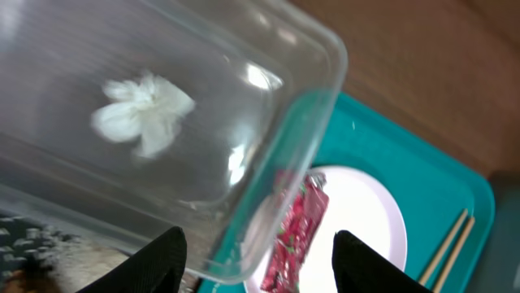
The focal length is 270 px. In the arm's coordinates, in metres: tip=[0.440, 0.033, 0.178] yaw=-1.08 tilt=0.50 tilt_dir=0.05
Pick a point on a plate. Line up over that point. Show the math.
Plate: at (363, 212)
Going straight down, the gripper lands at: (219, 179)
Offset right in the image: about 0.160 m
Offset up in the image: about -0.039 m
Image right, in the arm's axes = (cos(yaw), sin(yaw)) = (cos(-1.08), sin(-1.08)) = (0.471, -0.882)
Image up, in the arm's axes = (-sin(yaw), cos(yaw)) = (0.882, 0.471)
Move = offset right * image right + offset up * image up = 0.160 * (0.471, -0.882) + (-0.039) * (0.882, 0.471) = (0.041, -0.159) m
Goal = tip + move = (0.440, 0.033) + (0.041, -0.159) = (0.481, -0.126) m
Length of the move = sqrt(0.041^2 + (-0.159)^2) = 0.164 m
Lined up before the move (within 0.02 m)? 0.164 >= 0.02, so no
